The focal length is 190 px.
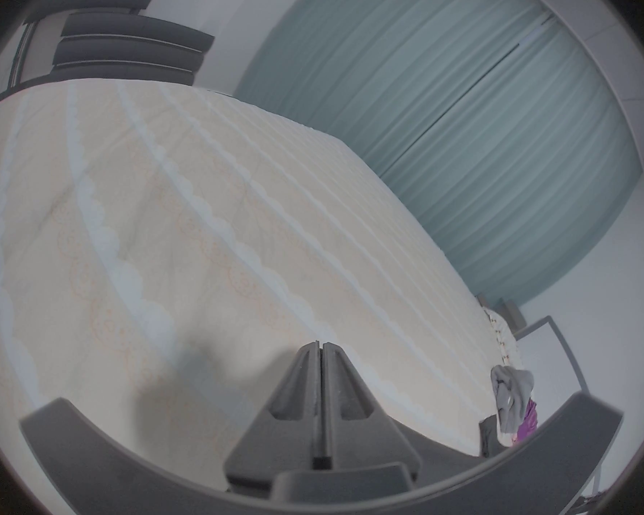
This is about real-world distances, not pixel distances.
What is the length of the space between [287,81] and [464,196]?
164.4 cm

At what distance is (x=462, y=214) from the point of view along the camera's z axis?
45.24 inches

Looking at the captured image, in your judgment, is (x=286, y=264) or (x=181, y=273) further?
(x=286, y=264)

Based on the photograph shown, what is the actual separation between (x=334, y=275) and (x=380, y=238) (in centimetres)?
19.5

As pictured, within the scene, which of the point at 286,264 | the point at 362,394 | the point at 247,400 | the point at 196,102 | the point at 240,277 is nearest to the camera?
the point at 362,394

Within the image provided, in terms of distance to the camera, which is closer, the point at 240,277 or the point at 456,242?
the point at 240,277

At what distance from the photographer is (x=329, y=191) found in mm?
315

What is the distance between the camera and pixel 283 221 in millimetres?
188

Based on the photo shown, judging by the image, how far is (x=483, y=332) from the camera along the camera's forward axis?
613mm

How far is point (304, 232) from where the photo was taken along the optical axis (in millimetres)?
200

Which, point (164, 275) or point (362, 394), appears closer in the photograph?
point (362, 394)

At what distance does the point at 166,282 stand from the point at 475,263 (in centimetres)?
176.4

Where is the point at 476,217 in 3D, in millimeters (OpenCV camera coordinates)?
(1130, -284, 1112)

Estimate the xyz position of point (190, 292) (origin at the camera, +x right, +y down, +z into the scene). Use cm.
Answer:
(-7.6, 2.1, 9.4)

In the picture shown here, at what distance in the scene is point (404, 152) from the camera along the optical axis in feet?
3.678

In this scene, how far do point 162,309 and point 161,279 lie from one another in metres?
0.018

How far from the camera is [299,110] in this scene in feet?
4.086

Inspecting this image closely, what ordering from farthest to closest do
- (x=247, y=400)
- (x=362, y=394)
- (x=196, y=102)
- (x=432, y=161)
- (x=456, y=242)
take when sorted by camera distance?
(x=456, y=242), (x=432, y=161), (x=196, y=102), (x=247, y=400), (x=362, y=394)

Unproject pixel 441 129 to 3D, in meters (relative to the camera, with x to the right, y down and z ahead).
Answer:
(0.800, -0.847, 0.960)

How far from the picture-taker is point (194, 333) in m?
0.084

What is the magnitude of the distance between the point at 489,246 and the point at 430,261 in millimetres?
1124

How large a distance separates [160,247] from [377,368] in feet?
0.636

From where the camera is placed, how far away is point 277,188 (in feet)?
0.713
